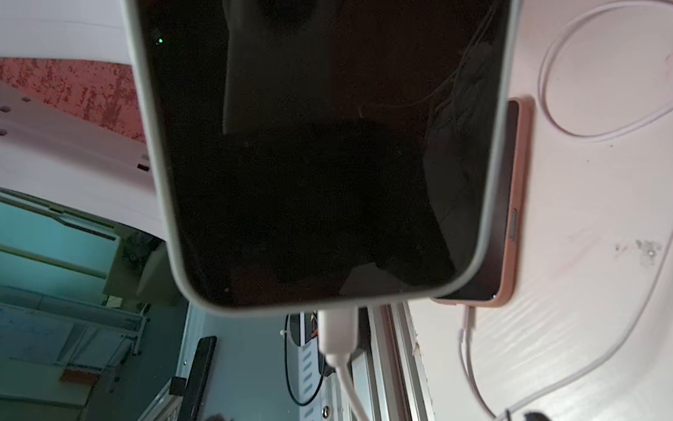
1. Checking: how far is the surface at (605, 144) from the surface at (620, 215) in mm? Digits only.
46
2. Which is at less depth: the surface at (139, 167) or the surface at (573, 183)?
surface at (573, 183)
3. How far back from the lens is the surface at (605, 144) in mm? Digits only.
240
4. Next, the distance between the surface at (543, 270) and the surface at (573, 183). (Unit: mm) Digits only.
55
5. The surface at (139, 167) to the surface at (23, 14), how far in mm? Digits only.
126
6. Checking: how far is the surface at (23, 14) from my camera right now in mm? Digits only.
227
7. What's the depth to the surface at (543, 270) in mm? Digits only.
248
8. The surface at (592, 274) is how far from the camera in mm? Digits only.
221
